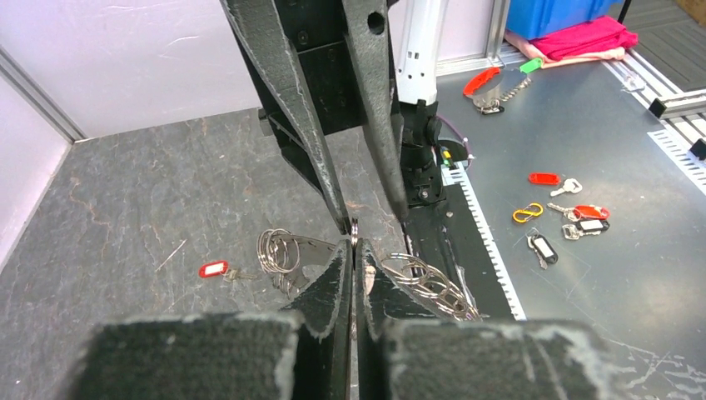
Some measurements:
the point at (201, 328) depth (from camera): 3 cm.
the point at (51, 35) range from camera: 70 cm.
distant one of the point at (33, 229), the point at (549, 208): The point at (33, 229).
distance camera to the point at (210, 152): 76 cm.
